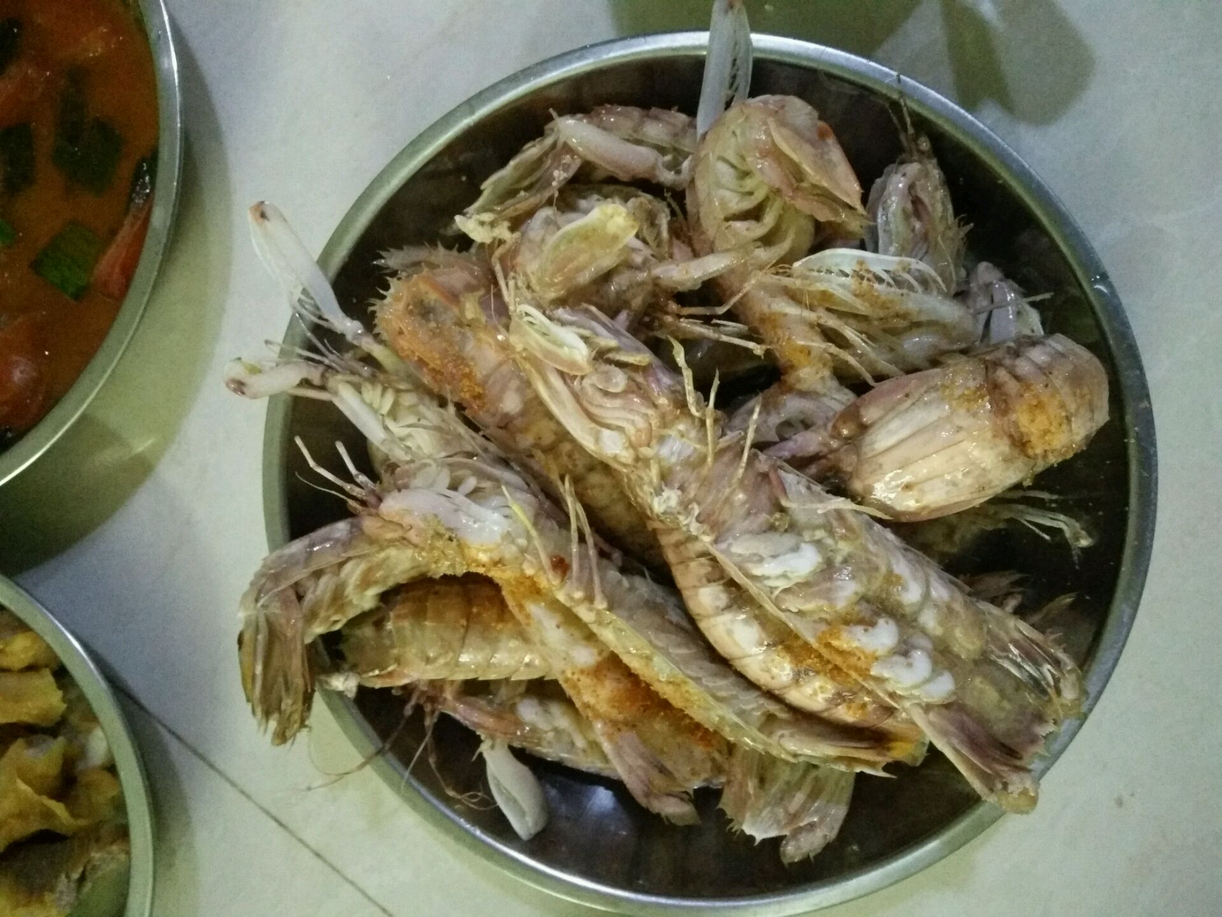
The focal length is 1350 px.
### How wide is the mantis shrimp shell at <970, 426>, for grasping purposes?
2.9 centimeters

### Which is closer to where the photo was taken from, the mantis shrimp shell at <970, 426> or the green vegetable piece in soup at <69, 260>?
The mantis shrimp shell

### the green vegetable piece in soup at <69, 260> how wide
1.4 centimeters

